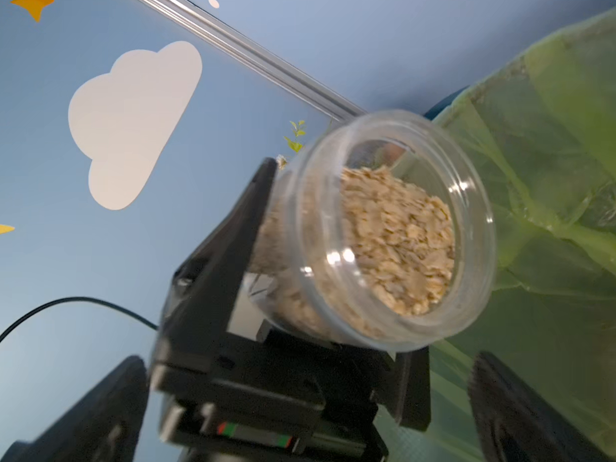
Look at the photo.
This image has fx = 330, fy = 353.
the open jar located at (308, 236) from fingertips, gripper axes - Right: 0.2cm, up: 2.7cm and forward: 2.7cm.
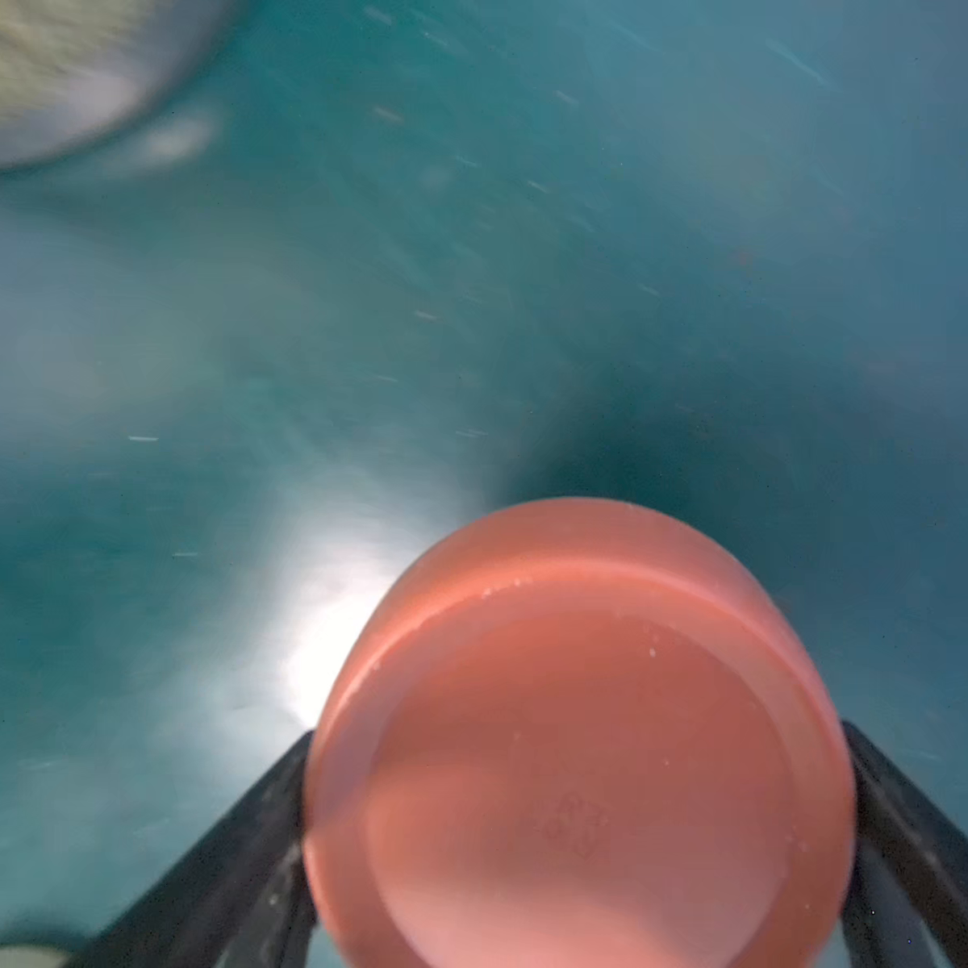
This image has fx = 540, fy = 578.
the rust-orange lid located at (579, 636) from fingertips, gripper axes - Right: 0.2cm, up: 3.5cm and back: 0.7cm.
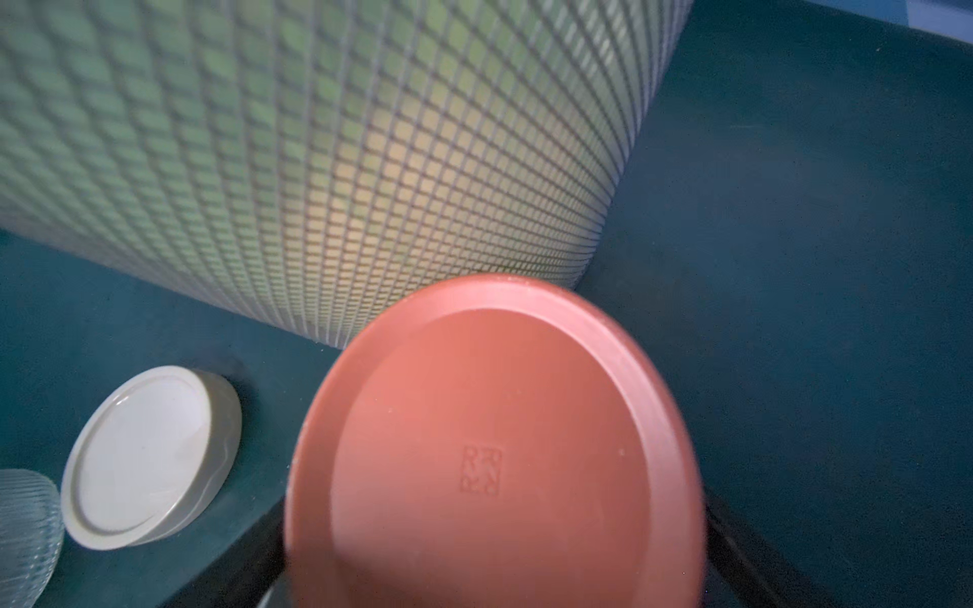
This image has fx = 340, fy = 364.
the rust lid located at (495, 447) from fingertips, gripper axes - Right: 0.1cm, up: 3.2cm and back: 1.6cm.
